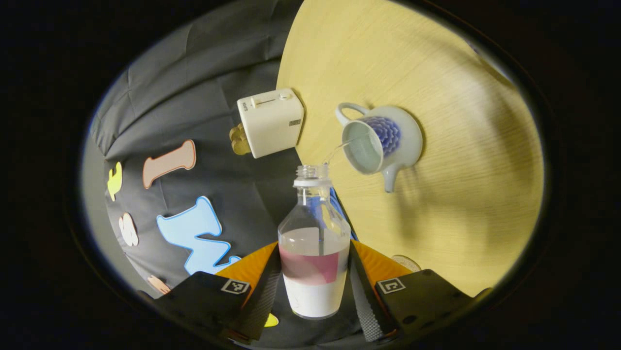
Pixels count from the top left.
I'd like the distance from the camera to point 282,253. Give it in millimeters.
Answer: roughly 111 mm
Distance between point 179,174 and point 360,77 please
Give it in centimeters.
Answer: roughly 68.1 cm
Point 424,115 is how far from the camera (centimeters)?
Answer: roughly 13.1 cm
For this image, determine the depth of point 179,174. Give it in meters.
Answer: roughly 0.458 m
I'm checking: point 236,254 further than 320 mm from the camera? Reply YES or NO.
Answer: YES
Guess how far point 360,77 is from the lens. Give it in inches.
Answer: roughly 7.2 in
